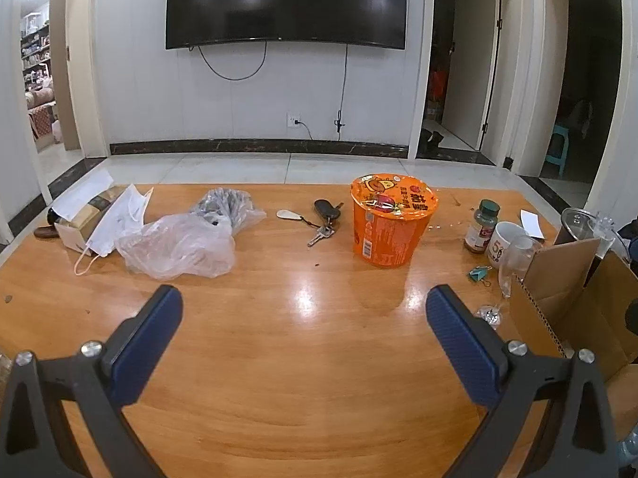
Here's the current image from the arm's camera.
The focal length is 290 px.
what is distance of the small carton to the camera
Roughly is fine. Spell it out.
Forty-two centimetres.
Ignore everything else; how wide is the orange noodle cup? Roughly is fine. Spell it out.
Twelve centimetres.
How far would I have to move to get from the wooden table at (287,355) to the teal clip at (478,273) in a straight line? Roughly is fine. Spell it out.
Thirty-three centimetres.
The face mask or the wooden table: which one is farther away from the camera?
The face mask.
